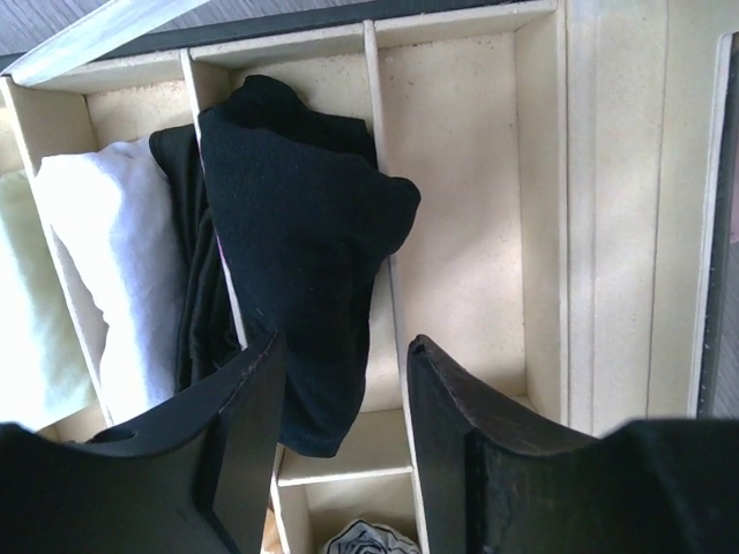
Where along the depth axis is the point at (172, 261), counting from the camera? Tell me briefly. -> In camera coordinates, the point at (172, 261) has a depth of 17.7 cm.
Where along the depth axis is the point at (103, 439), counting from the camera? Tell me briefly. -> In camera coordinates, the point at (103, 439) has a depth of 7.1 cm.
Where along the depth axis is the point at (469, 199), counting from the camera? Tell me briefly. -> In camera coordinates, the point at (469, 199) has a depth of 21.1 cm.
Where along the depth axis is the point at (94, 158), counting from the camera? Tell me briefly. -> In camera coordinates, the point at (94, 158) has a depth of 16.0 cm.
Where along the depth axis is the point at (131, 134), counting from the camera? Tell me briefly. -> In camera coordinates, the point at (131, 134) has a depth of 20.1 cm.
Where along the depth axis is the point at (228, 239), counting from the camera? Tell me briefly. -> In camera coordinates, the point at (228, 239) has a depth of 15.5 cm.
